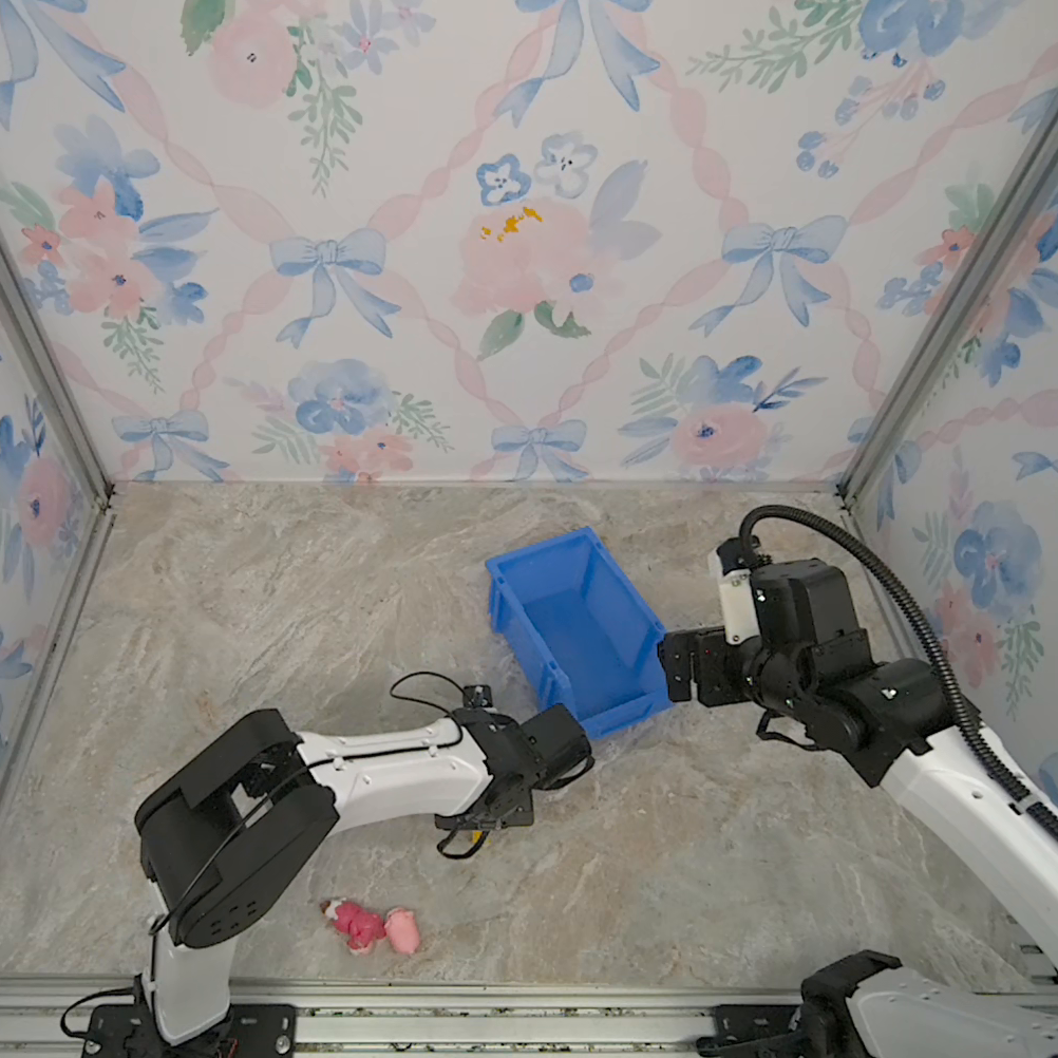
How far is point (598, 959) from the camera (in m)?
0.81
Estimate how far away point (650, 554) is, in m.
1.15
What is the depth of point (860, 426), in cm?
116.7
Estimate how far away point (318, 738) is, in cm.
53.1
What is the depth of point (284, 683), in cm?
100.9
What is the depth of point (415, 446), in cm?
120.7
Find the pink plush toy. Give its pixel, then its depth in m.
(360, 928), 0.793 m
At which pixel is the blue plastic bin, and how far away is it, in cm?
(564, 610), 107.5 cm
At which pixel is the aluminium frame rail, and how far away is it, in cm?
(644, 1055), 76.8 cm
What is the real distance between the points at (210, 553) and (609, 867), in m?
0.68
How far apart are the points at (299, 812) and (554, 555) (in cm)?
62.2
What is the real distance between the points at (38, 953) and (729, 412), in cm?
110.6
